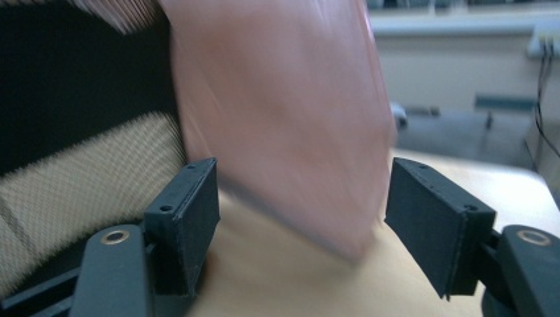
* **depth to the spot at 517,119 (metres):** 1.98
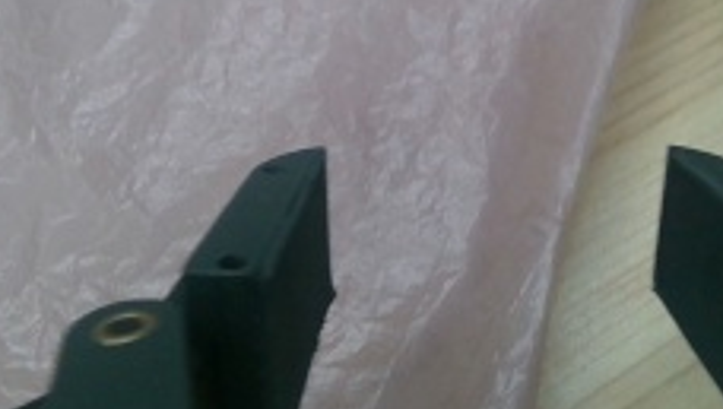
* **depth to the spot at 483,153 (metres):** 0.17
